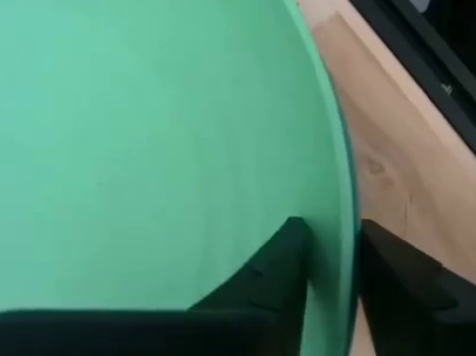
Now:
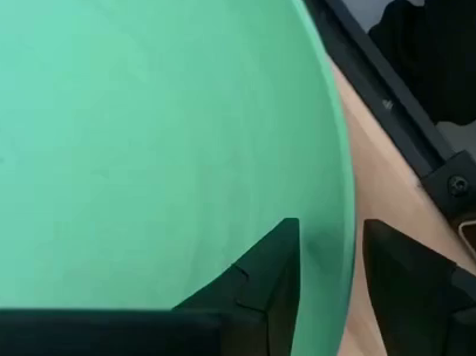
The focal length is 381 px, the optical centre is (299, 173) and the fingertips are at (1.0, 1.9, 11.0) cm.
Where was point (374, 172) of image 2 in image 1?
[433, 161]
